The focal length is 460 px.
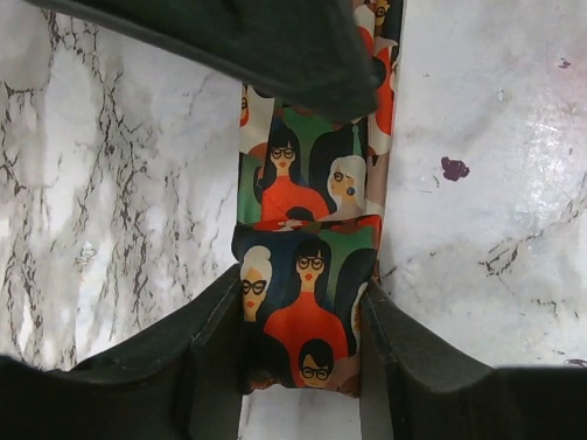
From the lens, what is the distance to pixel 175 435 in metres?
0.069

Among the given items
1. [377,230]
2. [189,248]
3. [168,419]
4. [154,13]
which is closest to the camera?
[168,419]

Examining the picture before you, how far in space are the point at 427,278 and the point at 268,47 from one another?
0.090 metres

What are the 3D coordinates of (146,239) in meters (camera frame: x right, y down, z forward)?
(-0.055, 0.008, 0.176)

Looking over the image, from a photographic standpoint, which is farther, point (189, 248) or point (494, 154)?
point (189, 248)

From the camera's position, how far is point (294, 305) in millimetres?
123

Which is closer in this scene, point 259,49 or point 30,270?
point 259,49

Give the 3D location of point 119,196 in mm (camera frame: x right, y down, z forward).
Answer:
(-67, -9, 181)

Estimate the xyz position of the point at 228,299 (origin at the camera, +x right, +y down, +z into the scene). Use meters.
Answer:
(-0.016, 0.019, 0.112)

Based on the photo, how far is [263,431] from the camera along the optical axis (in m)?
0.158

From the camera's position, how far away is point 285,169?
154mm

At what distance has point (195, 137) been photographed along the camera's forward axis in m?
0.175

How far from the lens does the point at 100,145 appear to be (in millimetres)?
185

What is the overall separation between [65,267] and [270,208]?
0.089m

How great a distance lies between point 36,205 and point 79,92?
0.049 metres

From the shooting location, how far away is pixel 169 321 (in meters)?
0.097

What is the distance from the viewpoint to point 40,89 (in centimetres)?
19.5

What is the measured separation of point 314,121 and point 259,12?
2.23 inches

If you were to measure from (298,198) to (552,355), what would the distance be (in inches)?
3.75

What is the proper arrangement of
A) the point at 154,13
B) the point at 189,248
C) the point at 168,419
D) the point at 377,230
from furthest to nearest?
the point at 189,248 → the point at 377,230 → the point at 154,13 → the point at 168,419

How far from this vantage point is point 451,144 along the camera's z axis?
0.152m

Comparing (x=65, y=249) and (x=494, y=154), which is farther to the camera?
(x=65, y=249)

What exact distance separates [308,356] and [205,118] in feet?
0.324
